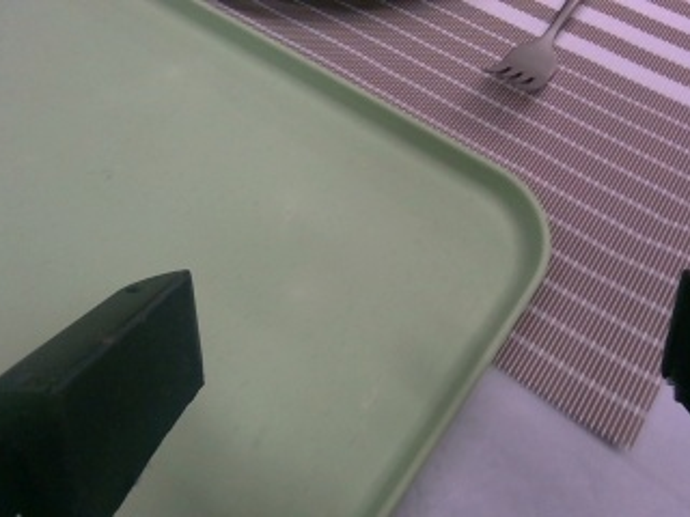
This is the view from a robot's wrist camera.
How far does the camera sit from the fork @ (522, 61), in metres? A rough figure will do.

0.21 metres or so.

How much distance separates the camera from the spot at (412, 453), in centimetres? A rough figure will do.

Around 14 centimetres.

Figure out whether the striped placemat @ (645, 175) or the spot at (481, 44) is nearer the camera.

Pretty sure it's the striped placemat @ (645, 175).

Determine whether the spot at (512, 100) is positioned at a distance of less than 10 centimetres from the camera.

no

